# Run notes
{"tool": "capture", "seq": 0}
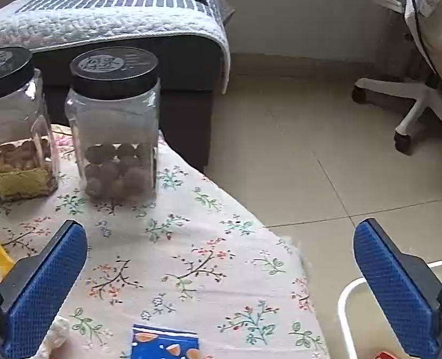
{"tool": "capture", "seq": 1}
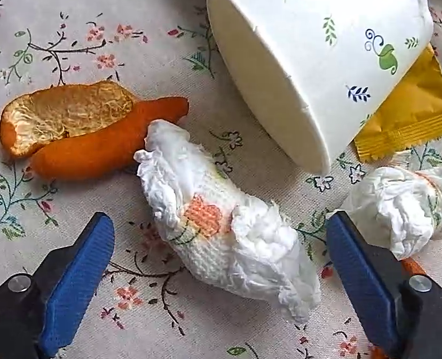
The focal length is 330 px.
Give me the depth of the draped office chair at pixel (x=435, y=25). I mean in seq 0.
26.0 inches.
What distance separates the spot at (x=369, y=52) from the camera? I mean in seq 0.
50.7 inches.
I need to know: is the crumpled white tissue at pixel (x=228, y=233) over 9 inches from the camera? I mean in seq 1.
No.
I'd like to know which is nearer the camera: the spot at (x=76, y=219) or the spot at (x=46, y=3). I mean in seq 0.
The spot at (x=76, y=219).
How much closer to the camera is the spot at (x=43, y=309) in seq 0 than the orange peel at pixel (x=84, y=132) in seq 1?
2.2 inches.
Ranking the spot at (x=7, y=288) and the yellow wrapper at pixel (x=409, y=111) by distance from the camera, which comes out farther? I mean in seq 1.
The yellow wrapper at pixel (x=409, y=111).
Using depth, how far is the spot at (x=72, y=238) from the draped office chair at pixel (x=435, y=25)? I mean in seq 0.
36.4 inches.
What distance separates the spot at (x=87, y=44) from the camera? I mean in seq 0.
20.3 inches.
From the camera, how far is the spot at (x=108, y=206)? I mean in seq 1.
5.5 inches.
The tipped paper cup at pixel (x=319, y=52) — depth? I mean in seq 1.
3.8 inches.
